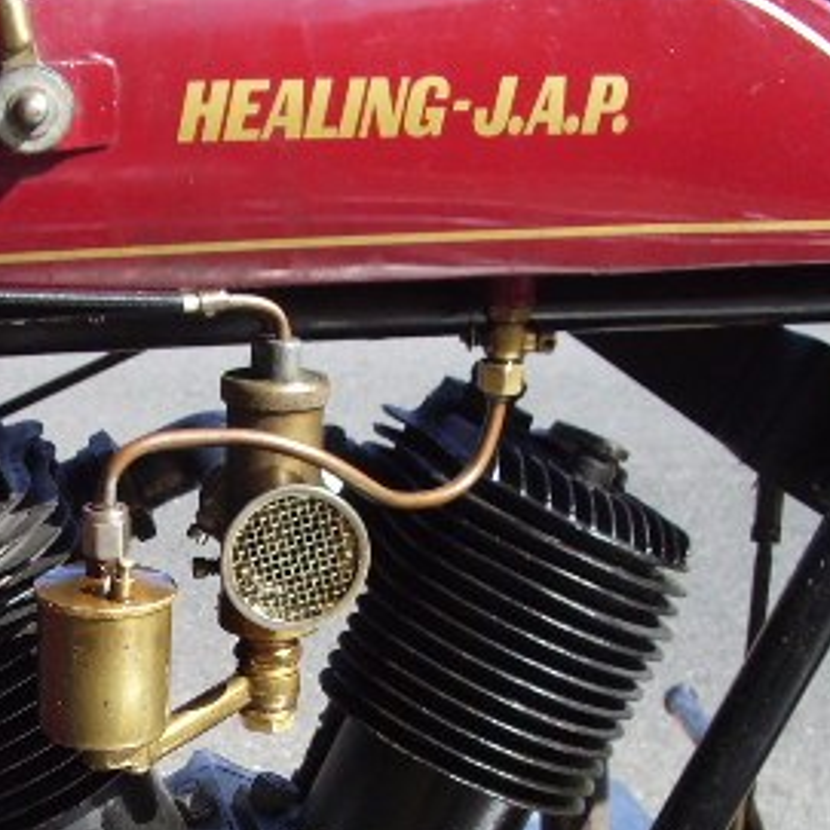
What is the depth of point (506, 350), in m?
0.704
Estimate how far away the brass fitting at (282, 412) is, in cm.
71.7
